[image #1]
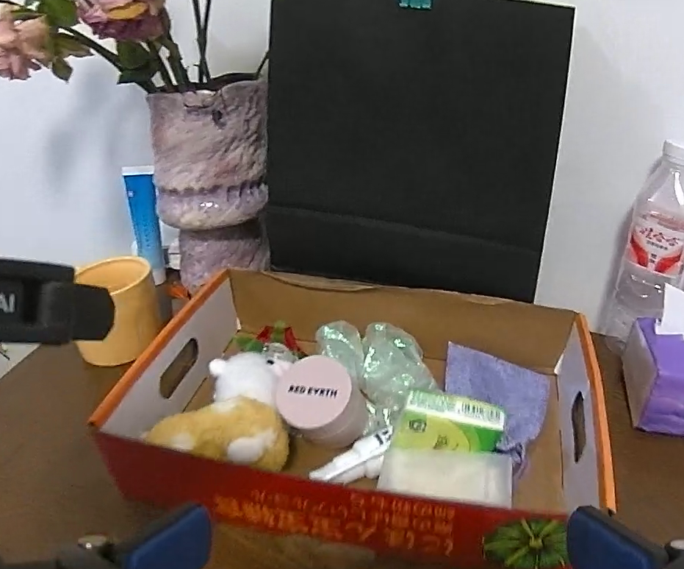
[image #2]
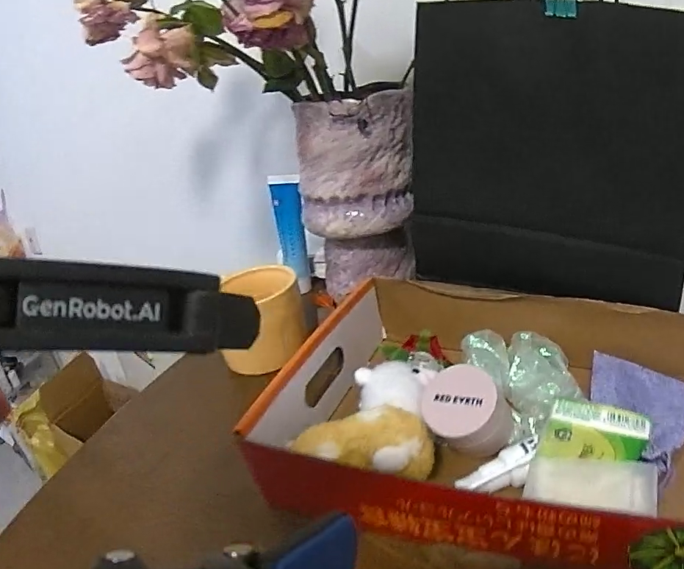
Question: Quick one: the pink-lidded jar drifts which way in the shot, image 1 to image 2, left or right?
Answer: Right.

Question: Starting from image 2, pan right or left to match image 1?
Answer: Right.

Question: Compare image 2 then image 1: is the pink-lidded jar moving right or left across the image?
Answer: Left.

